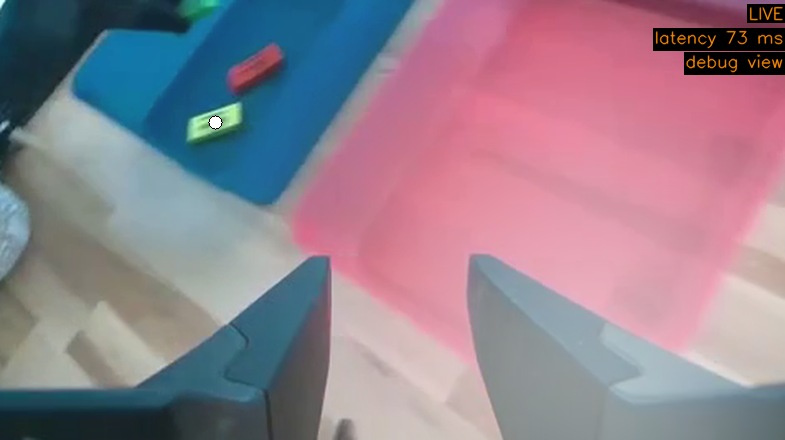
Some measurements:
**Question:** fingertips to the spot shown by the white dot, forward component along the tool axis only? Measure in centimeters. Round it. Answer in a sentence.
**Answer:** Only counting the approach direction, the spot shown by the white dot is forward of the fingertip plane by 32cm.

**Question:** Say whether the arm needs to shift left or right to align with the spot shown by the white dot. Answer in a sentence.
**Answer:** Relative to the end effector, the spot shown by the white dot falls on the left.

